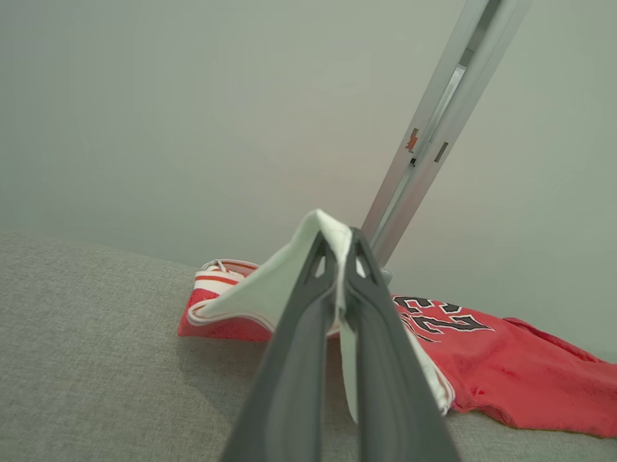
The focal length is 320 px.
[request] Identify whichever of the garment at (529, 379) and the plain pale wall at (110, 96) lies farther from the camera.
[reply] plain pale wall
[request] Can you tell how far point (143, 321) is from the camera, in centimetres? Just the number.
[reply] 20.5
[request] Does point (42, 17) lie farther from the camera than point (553, 384)?
[reply] Yep.
[request] Distance from camera: which is greater, point (383, 47) or point (198, 390)?
[reply] point (383, 47)
[request] depth of point (476, 226)
(in centimetres) Just the number.
[reply] 56.2
[request] I want to know how far point (239, 210) is from the camera. (in centimetres) Just the number.
[reply] 54.0
[request] Let me check the distance from the garment at (529, 379) to point (383, 47). (in centimetres) Just the number.
[reply] 43.3
